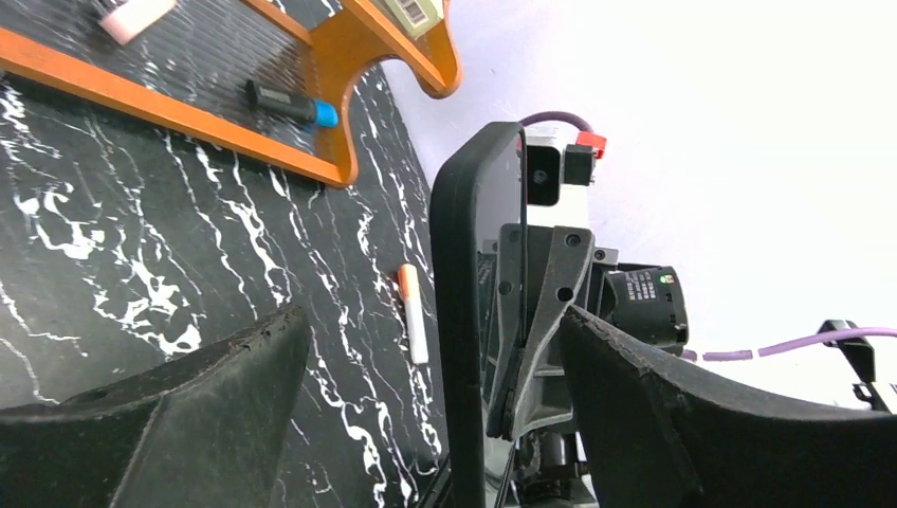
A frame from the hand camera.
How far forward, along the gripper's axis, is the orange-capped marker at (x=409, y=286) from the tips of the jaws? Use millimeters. 243
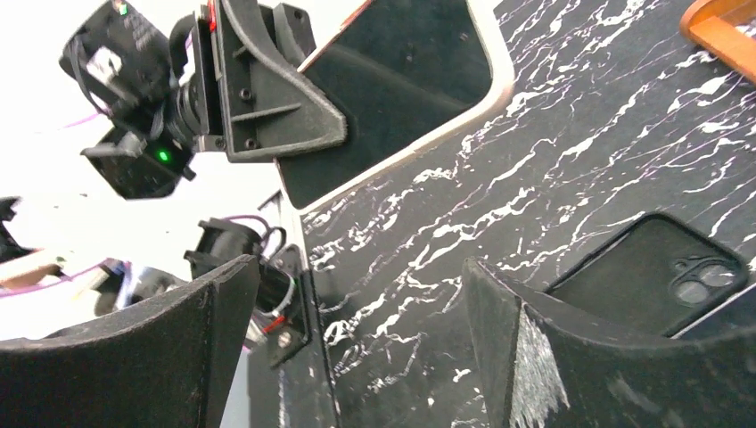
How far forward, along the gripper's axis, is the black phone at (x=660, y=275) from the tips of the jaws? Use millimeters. 55
